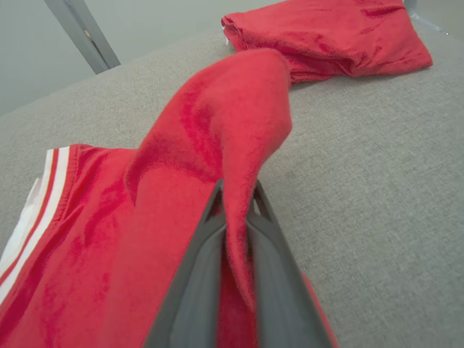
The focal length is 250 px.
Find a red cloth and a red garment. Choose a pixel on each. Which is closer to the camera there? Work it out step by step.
Red cloth: at (340, 30), depth ≈ 21.9 cm
Red garment: at (49, 296), depth ≈ 13.7 cm
Depths: 13.7 < 21.9
Answer: red garment
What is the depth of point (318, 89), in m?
0.230
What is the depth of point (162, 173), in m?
0.119
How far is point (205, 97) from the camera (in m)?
0.106
